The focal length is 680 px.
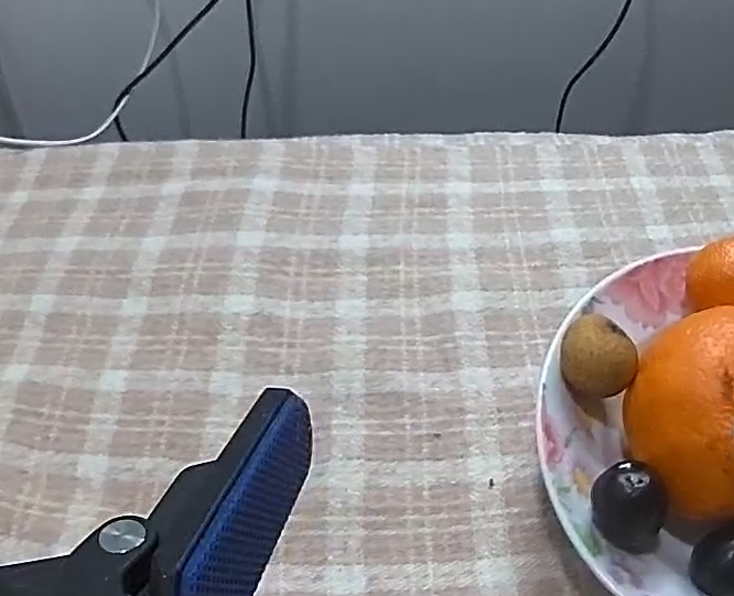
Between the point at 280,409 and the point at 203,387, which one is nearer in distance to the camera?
the point at 280,409

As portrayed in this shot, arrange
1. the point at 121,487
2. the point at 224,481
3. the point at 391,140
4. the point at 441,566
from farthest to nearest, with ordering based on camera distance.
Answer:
the point at 391,140 > the point at 121,487 > the point at 441,566 > the point at 224,481

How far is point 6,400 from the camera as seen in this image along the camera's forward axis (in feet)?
0.842

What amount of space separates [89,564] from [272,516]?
31 mm

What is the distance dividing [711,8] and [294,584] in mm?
492

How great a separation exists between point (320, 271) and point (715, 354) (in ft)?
0.569

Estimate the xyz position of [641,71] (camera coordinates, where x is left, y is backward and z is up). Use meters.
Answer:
(-0.218, -0.492, 0.183)

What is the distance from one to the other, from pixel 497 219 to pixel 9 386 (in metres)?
0.239

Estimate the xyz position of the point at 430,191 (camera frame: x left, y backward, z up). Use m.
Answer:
(-0.031, -0.334, 0.053)

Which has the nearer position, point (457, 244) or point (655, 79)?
point (457, 244)

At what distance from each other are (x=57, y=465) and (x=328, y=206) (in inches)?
6.92

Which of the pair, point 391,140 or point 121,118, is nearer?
point 391,140

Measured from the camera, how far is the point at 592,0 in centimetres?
44.8

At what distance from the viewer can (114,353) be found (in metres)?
0.274

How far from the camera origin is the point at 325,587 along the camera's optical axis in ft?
0.679

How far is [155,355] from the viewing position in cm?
27.3

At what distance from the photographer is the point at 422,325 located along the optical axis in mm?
278

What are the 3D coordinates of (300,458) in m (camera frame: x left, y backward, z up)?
(0.012, -0.114, -0.027)

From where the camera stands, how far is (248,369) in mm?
268

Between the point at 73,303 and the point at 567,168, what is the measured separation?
25.8 cm

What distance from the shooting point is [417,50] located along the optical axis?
0.485 metres

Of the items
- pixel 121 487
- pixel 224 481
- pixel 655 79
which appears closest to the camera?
pixel 224 481

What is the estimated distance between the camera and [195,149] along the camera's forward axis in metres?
0.360
